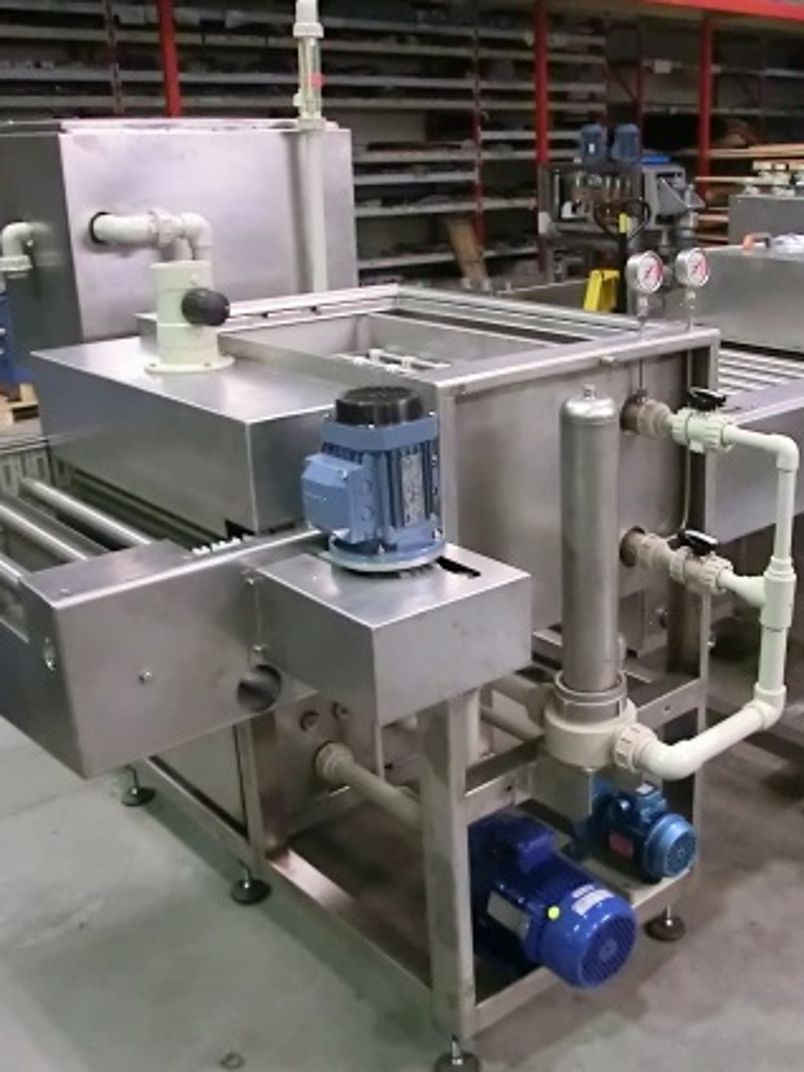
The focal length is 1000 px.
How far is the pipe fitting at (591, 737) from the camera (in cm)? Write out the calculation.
Edges: (544, 721), (636, 721)
Actual size ≈ 15.2 cm
Apparent size = 636 - 544 = 92 px
Depth = focal length · actual size / apparent size = 1000 · 15.2 / 92 = 165.2 cm
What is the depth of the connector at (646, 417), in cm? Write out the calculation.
Edges: (620, 415), (672, 415)
Actual size ≈ 9.0 cm
Apparent size = 672 - 620 = 52 px
Depth = focal length · actual size / apparent size = 1000 · 9.0 / 52 = 173.1 cm
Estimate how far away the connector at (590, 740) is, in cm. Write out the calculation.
Edges: (544, 722), (636, 722)
Actual size ≈ 15.2 cm
Apparent size = 636 - 544 = 92 px
Depth = focal length · actual size / apparent size = 1000 · 15.2 / 92 = 165.2 cm
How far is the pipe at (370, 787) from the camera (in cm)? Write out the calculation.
Edges: (314, 756), (421, 813)
Actual size ≈ 27.3 cm
Apparent size = √((421 - 314)² + (813 - 756)²) = 121 px
Depth = focal length · actual size / apparent size = 1000 · 27.3 / 121 = 225.6 cm
